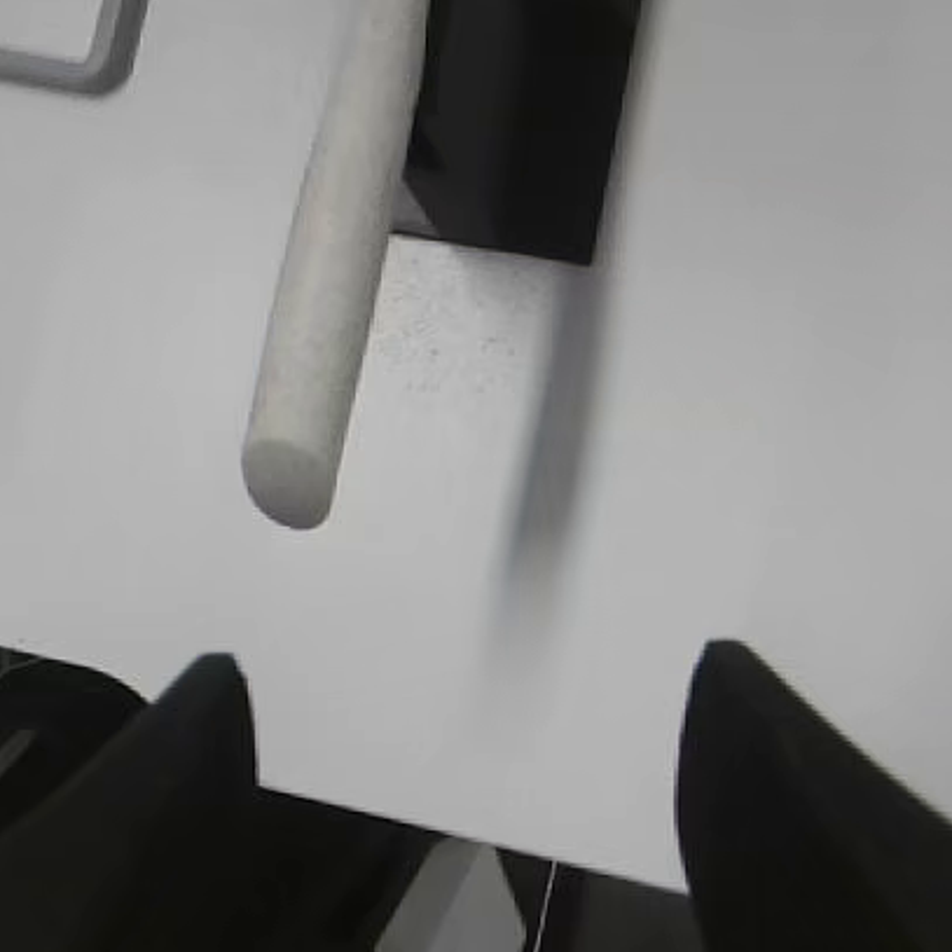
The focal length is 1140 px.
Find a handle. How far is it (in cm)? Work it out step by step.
Location: (340, 232)
Endpoints: (288, 238), (381, 259)
Apparent size = sqrt((381 - 288)^2 + (259 - 238)^2) = 95 px
Real size ≈ 1.8 cm
Distance from the camera = focal length * real size / apparent size = 1140 * 1.8 / 95 = 21.6 cm
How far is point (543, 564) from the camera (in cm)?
35.8
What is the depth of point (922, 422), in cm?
34.2
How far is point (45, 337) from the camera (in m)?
0.384
